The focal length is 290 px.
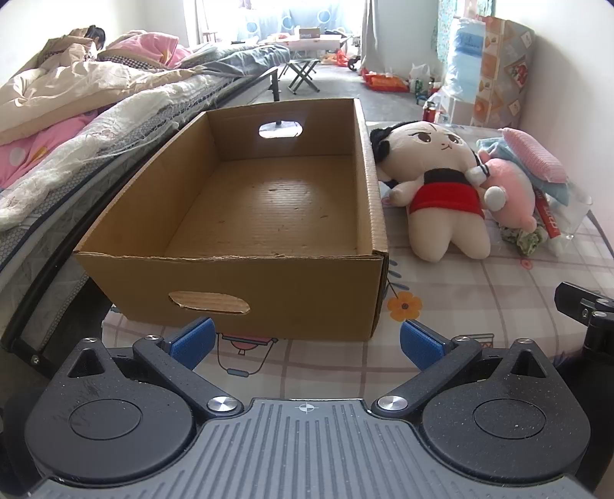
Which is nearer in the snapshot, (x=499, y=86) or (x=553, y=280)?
(x=553, y=280)

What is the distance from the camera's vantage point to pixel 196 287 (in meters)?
0.212

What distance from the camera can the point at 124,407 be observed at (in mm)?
50

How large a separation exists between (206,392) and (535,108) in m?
1.193

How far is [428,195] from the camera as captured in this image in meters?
0.295

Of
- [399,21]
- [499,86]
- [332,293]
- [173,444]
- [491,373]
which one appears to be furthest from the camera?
[399,21]

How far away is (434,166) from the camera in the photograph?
1.001 feet

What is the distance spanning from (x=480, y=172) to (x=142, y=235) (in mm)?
411

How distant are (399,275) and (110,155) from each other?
560 millimetres

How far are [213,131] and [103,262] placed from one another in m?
0.353

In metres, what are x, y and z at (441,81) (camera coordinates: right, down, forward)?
(1.105, -1.427, 1.904)

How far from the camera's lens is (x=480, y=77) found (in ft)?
2.605

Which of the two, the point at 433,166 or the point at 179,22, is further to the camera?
the point at 179,22

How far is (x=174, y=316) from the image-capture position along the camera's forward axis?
0.831ft

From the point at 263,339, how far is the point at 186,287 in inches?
3.56

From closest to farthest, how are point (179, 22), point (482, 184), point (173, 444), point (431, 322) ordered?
point (173, 444) < point (431, 322) < point (482, 184) < point (179, 22)

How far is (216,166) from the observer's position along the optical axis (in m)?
0.500

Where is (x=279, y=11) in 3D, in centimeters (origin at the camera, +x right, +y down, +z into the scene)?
(-37.7, -320.1, 281.4)

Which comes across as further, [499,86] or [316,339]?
[499,86]

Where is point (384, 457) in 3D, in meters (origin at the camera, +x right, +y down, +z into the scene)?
(0.014, 0.038, 0.043)

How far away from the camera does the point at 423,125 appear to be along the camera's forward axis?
1.098 ft

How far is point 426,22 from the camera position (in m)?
1.776

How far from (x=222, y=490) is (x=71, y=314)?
2.140ft
